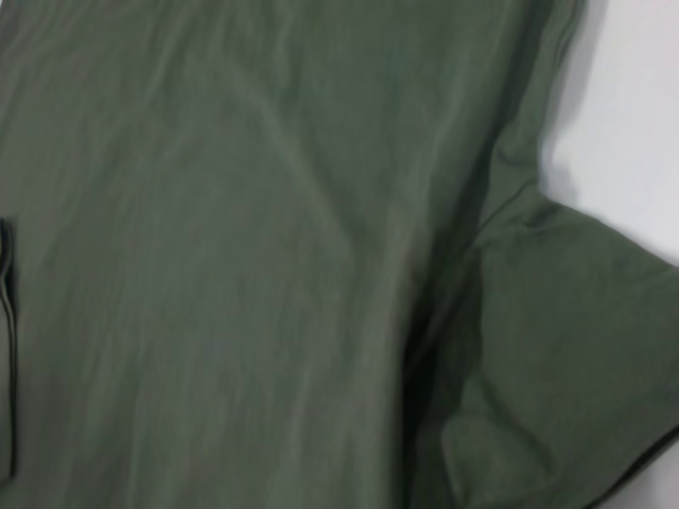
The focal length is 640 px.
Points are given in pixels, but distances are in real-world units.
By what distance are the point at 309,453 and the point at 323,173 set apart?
12.2cm

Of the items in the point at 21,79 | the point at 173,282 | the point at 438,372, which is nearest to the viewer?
the point at 438,372

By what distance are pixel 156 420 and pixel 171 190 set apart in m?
0.124

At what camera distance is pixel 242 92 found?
34.3 cm

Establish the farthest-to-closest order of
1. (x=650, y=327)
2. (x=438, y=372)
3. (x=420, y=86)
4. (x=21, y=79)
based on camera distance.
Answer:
(x=21, y=79) → (x=420, y=86) → (x=438, y=372) → (x=650, y=327)

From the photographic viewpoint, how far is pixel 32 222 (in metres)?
0.428

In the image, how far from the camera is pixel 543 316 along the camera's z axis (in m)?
0.218

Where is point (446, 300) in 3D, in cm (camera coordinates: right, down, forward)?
(3.7, 1.6, 23.8)

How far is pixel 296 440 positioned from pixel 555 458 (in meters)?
0.101

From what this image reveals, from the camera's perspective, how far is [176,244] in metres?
0.337

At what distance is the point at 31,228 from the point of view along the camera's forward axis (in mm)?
426

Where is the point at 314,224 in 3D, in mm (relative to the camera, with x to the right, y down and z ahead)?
(-14, -15, 285)

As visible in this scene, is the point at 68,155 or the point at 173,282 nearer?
the point at 173,282

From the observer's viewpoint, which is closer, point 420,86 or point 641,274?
point 641,274

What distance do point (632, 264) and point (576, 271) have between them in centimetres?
1.7

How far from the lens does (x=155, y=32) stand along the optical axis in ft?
1.355

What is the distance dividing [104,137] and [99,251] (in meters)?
0.081

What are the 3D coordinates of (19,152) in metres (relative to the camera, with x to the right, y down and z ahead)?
(-0.235, -0.076, 0.469)

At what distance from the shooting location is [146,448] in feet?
0.997

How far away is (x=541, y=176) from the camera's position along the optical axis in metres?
0.236

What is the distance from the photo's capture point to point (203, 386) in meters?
0.295

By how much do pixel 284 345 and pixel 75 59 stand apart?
309mm
